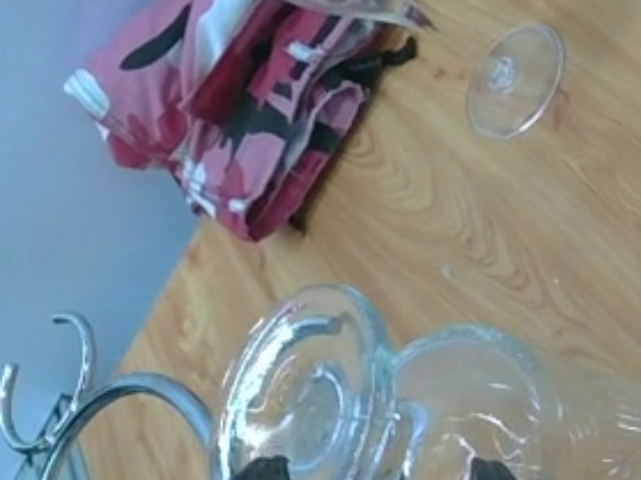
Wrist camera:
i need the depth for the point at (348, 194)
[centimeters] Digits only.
65.5

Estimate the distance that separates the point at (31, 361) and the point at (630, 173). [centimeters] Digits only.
60.6

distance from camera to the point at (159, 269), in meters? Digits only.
0.895

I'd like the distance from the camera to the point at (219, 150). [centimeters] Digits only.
71.1

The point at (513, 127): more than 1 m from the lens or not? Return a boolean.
False

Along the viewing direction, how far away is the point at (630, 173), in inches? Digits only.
18.3

